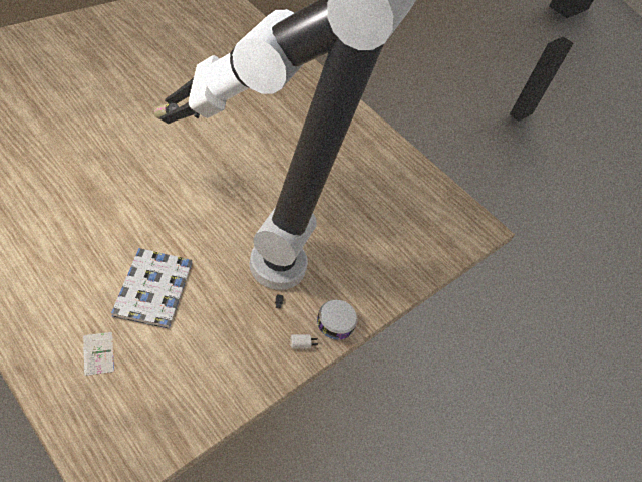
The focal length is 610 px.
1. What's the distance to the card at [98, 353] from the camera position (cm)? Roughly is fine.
119
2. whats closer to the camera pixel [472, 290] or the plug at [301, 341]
plug at [301, 341]
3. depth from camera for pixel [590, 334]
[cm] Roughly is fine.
227
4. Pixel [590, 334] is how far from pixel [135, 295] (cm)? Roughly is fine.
172
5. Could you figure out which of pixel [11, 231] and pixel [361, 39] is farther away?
pixel [11, 231]
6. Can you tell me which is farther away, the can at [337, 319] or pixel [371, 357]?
pixel [371, 357]
